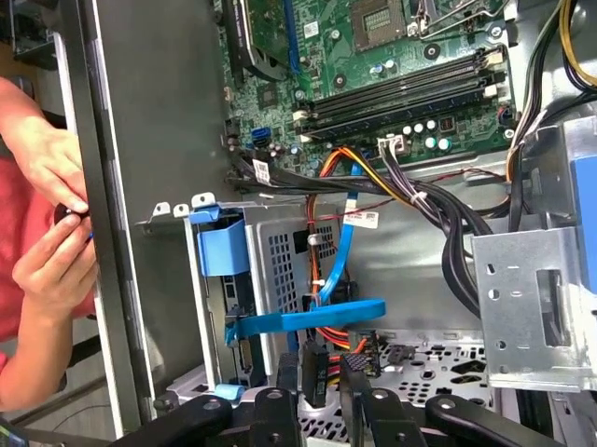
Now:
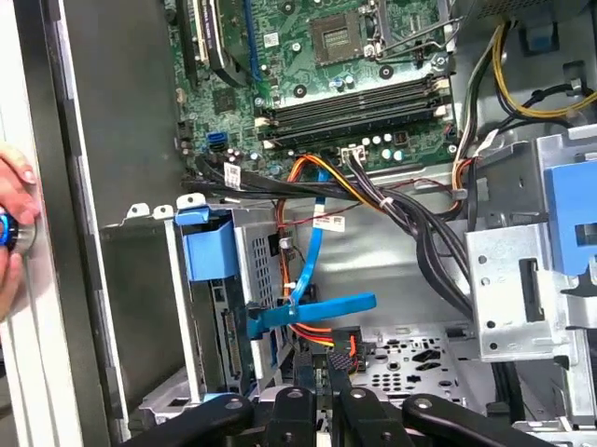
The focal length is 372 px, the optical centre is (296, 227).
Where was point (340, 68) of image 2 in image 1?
[381, 52]
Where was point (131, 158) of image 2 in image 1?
[170, 158]
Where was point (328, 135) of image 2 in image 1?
[367, 125]
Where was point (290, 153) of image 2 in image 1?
[329, 146]
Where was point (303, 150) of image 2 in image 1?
[341, 142]
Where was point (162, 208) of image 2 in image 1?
[180, 206]
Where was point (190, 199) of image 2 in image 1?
[202, 198]
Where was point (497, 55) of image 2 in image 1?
[565, 17]
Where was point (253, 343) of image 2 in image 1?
[262, 339]
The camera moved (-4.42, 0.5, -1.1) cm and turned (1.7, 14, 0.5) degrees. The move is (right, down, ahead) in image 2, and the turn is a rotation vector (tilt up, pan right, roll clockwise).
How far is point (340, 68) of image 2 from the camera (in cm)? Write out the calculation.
Same point in image 1: (381, 52)
Lens distortion: small
With the camera's turn undone = (381, 52) rotated by (-1.7, -14, -0.5) degrees = (287, 69)
Parallax in x = 287 − 340 = -53 px
Pixels from centre = 287 − 296 = -9 px
Depth = (focal length × move right − pixels from centre × move ahead) ÷ parallax = (372 × (-4.42) − (-9) × (-1.1)) ÷ (-53) = (-1644.24 − 9.9) ÷ (-53) = -1654.14 ÷ (-53) = 31.2 cm
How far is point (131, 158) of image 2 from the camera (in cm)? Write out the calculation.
Same point in image 1: (170, 158)
Lens distortion: small
With the camera's turn undone = (170, 158) rotated by (-1.7, -14, -0.5) degrees = (57, 163)
Parallax in x = 57 − 131 = -74 px
Pixels from centre = 57 − 296 = -239 px
Depth = (focal length × move right − pixels from centre × move ahead) ÷ parallax = (372 × (-4.42) − (-239) × (-1.1)) ÷ (-74) = (-1644.24 − 262.9) ÷ (-74) = -1907.14 ÷ (-74) = 25.8 cm
